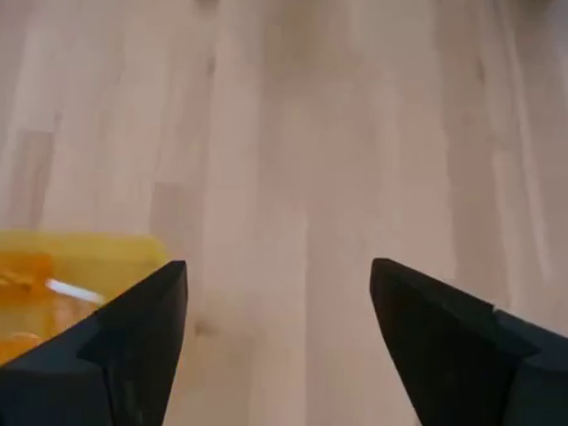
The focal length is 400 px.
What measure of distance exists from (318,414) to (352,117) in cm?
27.6

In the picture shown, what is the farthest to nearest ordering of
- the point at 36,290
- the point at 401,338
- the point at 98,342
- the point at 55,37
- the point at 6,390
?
1. the point at 55,37
2. the point at 36,290
3. the point at 401,338
4. the point at 98,342
5. the point at 6,390

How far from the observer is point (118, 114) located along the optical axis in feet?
1.206

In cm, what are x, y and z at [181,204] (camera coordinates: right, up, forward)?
(-9.3, 0.7, 35.4)

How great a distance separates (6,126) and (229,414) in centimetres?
32.0

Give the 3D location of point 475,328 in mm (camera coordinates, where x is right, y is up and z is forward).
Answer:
(33, -20, 74)

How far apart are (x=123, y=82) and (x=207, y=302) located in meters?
0.227

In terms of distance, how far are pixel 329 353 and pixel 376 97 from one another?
0.258 meters

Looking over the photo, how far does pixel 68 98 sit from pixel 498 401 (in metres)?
0.406

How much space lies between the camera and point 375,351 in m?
0.349

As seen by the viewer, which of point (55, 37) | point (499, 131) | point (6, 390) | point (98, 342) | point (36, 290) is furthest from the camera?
point (499, 131)

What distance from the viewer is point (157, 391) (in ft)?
0.265

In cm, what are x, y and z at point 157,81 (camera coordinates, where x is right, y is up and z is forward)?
(-12.5, 13.0, 38.5)

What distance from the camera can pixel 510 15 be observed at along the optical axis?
493 mm

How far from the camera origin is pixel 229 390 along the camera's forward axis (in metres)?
0.318

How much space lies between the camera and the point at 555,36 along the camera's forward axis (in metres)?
0.495

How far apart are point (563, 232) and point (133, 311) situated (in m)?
0.458

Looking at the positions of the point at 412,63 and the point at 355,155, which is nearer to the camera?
the point at 355,155

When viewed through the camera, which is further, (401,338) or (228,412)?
(228,412)

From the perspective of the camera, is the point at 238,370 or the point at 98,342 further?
the point at 238,370

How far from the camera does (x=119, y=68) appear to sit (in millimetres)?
381

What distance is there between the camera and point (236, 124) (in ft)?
1.273

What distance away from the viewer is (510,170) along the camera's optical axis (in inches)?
16.94
